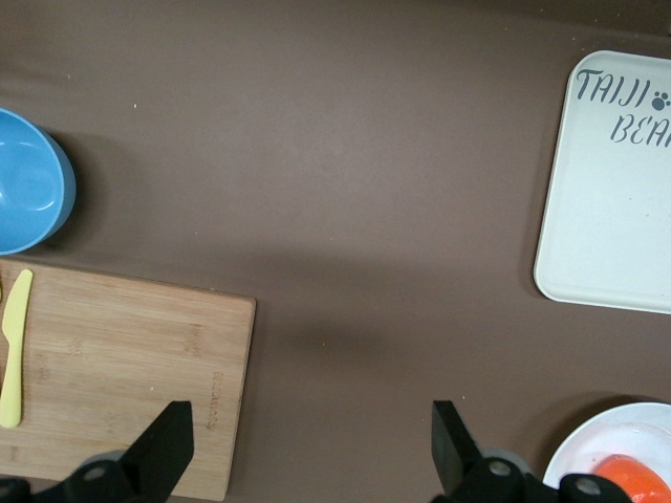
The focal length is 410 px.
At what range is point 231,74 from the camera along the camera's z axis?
0.416m

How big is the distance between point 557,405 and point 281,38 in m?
0.515

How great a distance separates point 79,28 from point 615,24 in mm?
554

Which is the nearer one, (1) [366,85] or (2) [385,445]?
(1) [366,85]

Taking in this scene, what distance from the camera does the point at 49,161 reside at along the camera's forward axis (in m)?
0.401

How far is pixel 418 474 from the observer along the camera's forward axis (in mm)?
480

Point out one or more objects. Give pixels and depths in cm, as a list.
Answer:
- plate [619, 444]: 47.6 cm

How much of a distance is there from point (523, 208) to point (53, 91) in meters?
0.508

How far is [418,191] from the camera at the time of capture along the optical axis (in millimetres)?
440

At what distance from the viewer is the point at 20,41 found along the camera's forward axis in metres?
0.403

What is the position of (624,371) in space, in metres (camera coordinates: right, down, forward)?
(0.337, 0.137, 0.476)

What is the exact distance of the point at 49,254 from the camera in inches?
16.90

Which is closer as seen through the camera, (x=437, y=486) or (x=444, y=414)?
(x=444, y=414)

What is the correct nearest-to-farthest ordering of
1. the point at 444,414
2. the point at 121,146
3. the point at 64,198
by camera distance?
the point at 444,414, the point at 64,198, the point at 121,146

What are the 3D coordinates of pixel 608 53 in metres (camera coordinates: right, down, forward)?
(0.287, -0.215, 0.428)

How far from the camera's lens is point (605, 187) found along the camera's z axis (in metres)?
0.447

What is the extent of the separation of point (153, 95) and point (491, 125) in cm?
35.5

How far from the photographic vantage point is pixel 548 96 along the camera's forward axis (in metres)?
0.433
